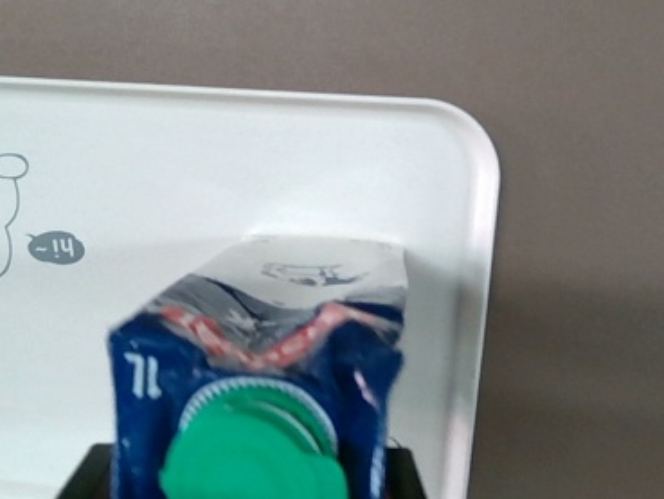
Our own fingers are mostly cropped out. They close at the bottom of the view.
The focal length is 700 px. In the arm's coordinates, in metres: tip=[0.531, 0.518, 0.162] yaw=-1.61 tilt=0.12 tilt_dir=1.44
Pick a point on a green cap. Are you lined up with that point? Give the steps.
Green cap: pixel (254, 489)
Going straight down, the gripper lands at: (255, 483)
Gap right in the picture ≈ 0.006 m
Gap up in the picture ≈ 0.018 m
Picture right, in the arm's axes = (cos(yaw), sin(yaw)) = (cos(-1.61), sin(-1.61)) = (-0.039, -0.999)
Picture up, in the arm's axes = (-sin(yaw), cos(yaw)) = (0.999, -0.039)
Move = gap right × picture right + gap up × picture up = 0.006 × (-0.039, -0.999) + 0.018 × (0.999, -0.039) = (0.018, -0.007) m
Goal = tip + move = (0.531, 0.518) + (0.018, -0.007) = (0.549, 0.511) m
Length of the move = √(0.018² + (-0.007)²) = 0.019 m
Lined up (within 0.02 m)? 0.019 < 0.02, so yes
